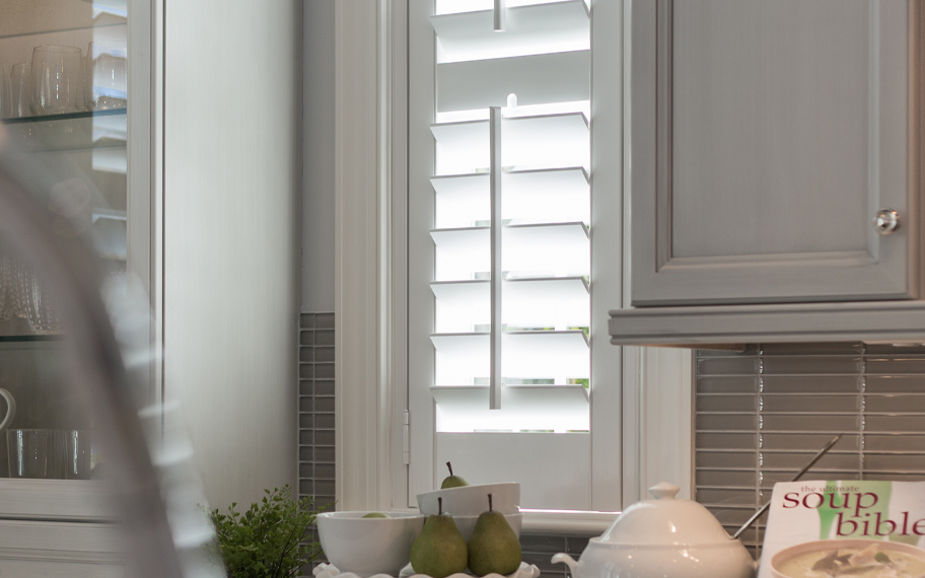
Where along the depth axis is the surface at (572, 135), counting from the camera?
Roughly 209.8 centimeters.
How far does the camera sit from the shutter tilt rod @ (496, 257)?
Its depth is about 209.1 centimeters.
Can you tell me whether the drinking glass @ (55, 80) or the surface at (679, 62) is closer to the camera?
the surface at (679, 62)
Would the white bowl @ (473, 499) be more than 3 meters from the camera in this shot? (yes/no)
No
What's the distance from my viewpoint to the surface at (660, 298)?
About 169.2 centimeters.
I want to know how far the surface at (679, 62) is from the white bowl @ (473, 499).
About 66.0 centimeters.
